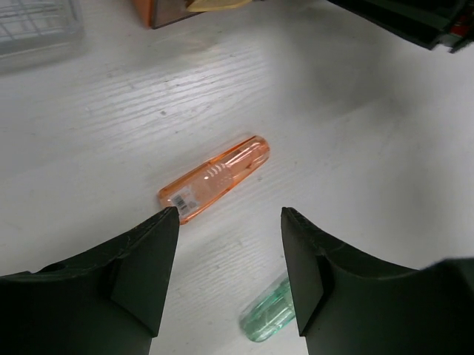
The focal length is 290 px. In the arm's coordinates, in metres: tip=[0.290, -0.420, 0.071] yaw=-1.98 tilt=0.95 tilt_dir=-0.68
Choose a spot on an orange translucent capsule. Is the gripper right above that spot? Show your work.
Orange translucent capsule: at (215, 180)
Spot straight below the gripper: (206, 207)
Gap right in the image ≈ 0.005 m
Gap up in the image ≈ 0.018 m
Image right, in the arm's axes = (cos(yaw), sin(yaw)) = (cos(-1.98), sin(-1.98)) = (-0.398, -0.917)
Image up, in the arm's axes = (-sin(yaw), cos(yaw)) = (0.917, -0.398)
Move = gap right · image right + gap up · image up = 0.005 · (-0.398, -0.917) + 0.018 · (0.917, -0.398) = (0.015, -0.012) m
New position = tip + move = (0.290, -0.420) + (0.015, -0.012) = (0.305, -0.432) m
Length of the move = √(0.015² + (-0.012)²) = 0.019 m
Lined up (within 0.02 m)? 0.019 < 0.02, so yes
